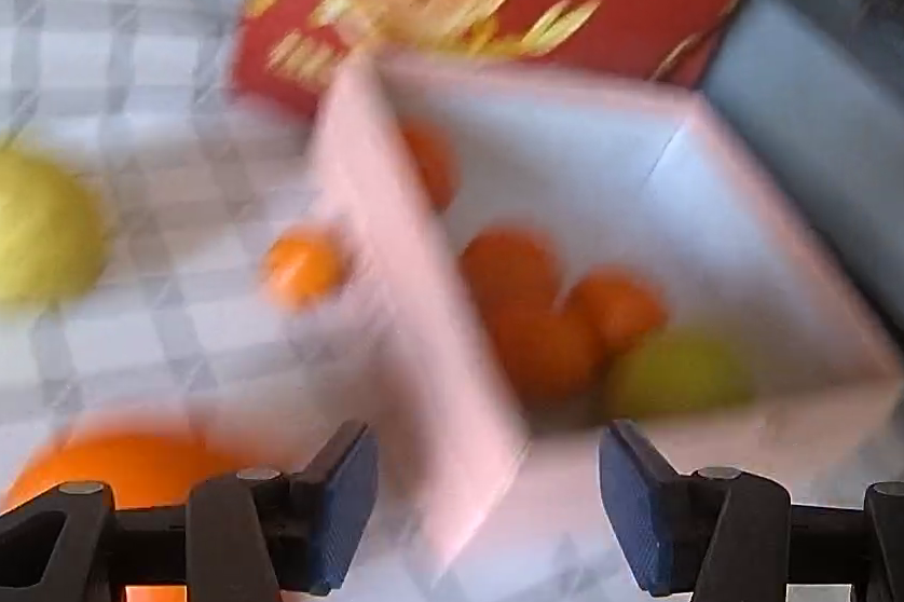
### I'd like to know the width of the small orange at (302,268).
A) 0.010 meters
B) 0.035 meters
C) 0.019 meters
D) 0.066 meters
B)

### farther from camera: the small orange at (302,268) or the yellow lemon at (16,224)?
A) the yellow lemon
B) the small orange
B)

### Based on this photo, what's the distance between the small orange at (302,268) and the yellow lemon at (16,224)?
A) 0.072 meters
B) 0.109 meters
B)

